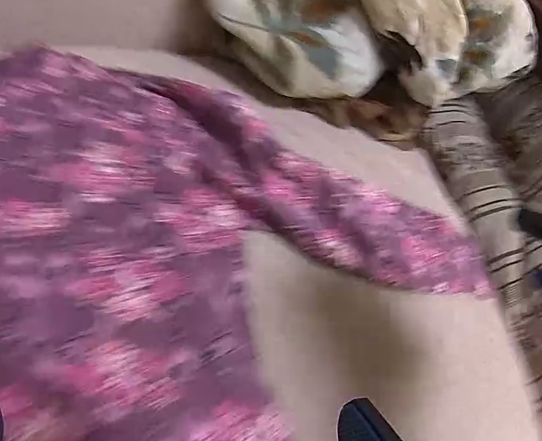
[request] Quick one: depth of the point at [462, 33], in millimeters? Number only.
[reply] 448
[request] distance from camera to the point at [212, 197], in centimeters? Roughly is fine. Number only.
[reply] 35
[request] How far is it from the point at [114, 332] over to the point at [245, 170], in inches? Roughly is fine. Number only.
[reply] 8
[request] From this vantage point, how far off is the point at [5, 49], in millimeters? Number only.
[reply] 415
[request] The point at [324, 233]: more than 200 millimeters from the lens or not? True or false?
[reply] True.
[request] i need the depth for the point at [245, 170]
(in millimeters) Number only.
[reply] 397
